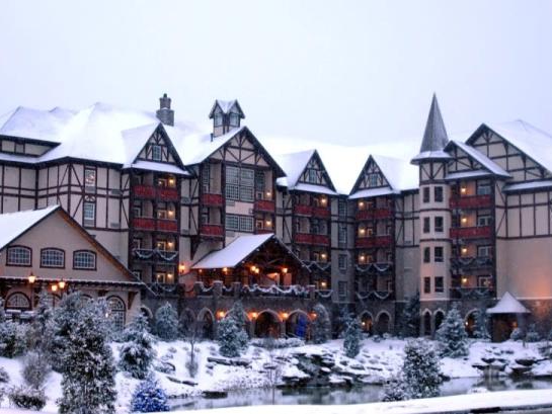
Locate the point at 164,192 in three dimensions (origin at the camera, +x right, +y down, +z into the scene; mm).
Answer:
(-7847, -998, 79199)

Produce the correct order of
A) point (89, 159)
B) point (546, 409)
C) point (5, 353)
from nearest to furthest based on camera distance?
point (546, 409) < point (5, 353) < point (89, 159)

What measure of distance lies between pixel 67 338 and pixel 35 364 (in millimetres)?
7745

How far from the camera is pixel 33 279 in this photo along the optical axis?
5946 centimetres

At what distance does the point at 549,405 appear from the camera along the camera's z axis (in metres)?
34.6

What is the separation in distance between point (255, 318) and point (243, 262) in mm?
3945

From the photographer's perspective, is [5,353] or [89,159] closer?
[5,353]

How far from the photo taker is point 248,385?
6161 cm

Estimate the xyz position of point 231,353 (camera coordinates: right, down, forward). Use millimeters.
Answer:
(-2584, 8507, 65217)

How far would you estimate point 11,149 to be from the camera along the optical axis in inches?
3026

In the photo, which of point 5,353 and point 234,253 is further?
point 234,253

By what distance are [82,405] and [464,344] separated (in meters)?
43.1

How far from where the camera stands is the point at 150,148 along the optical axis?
7918cm

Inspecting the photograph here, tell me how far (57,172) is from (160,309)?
45.3 feet

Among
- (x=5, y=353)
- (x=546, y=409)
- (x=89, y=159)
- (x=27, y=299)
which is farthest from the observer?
(x=89, y=159)

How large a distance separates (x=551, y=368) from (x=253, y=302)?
794 inches

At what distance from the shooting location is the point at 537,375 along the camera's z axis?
72.3 metres

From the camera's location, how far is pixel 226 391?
2326 inches

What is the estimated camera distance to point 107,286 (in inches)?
2610

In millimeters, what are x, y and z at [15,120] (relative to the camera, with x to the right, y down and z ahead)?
(-18198, -6018, 78473)

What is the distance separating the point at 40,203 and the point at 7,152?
415cm

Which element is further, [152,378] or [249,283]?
[249,283]

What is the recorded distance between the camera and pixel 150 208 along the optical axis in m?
79.1
